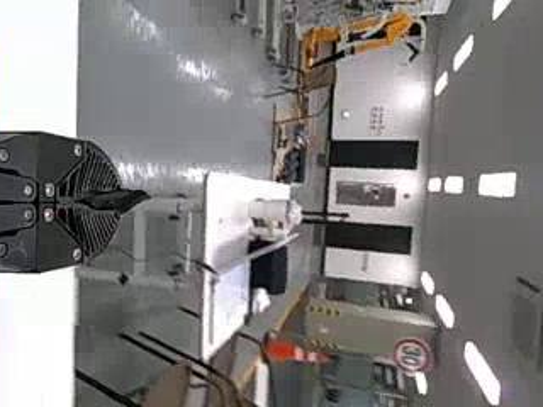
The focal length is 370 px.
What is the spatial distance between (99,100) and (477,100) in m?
5.89

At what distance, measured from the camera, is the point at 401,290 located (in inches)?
344.93

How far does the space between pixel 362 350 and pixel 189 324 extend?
5.89m

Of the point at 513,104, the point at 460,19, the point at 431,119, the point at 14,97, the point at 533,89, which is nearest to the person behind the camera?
the point at 14,97

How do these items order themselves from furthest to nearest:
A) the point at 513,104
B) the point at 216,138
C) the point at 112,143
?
the point at 513,104
the point at 216,138
the point at 112,143

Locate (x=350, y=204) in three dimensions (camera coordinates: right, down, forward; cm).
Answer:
(190.1, 2.2, 920.8)

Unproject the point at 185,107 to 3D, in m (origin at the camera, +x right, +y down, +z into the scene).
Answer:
(-0.581, -0.647, 2.429)

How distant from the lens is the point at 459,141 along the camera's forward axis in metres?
6.71

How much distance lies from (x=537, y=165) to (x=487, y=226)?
4.775 ft

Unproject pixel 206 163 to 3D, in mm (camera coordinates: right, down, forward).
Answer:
(-511, -309, 2813)

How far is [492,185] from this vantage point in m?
4.99

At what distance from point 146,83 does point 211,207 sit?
118.7 cm

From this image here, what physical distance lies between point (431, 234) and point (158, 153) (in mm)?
7557

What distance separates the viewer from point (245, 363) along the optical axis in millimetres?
4233

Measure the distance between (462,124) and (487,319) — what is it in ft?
11.13

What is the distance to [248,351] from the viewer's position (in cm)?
435.3

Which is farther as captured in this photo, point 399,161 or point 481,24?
point 399,161

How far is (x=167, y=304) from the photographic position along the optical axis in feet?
7.47

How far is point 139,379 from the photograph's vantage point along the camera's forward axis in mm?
2009

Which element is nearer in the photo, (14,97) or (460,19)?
(14,97)

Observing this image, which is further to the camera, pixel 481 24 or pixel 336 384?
pixel 336 384

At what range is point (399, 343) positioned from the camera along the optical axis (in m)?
4.61

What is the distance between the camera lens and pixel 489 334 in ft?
15.58
